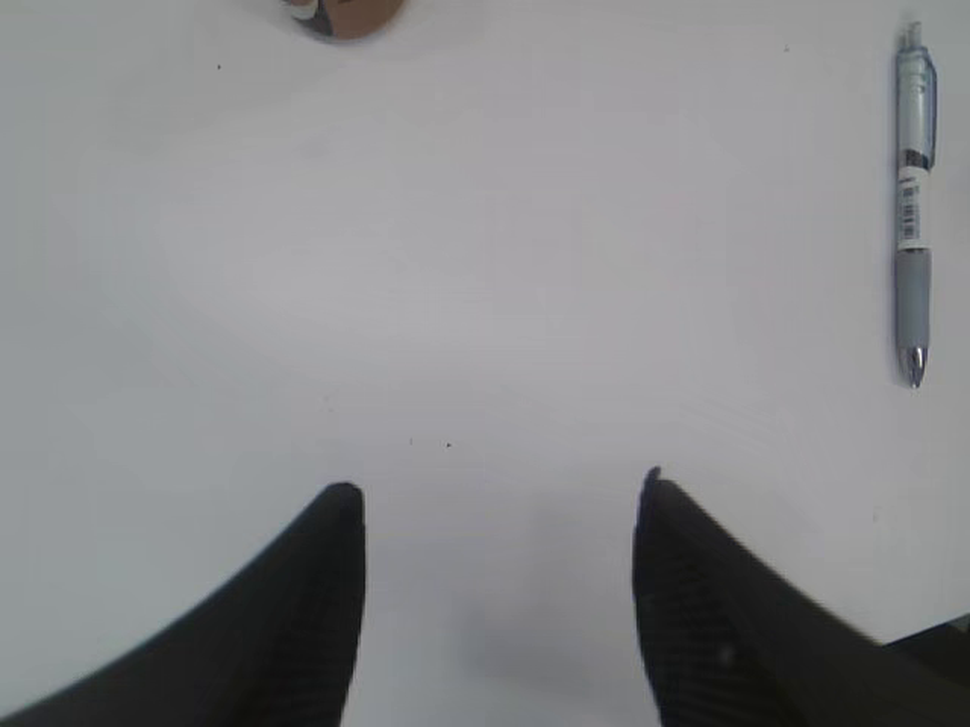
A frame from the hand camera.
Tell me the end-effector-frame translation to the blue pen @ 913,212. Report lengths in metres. The fingertips need to go 0.169 m right, 0.011 m up and 0.203 m forward.
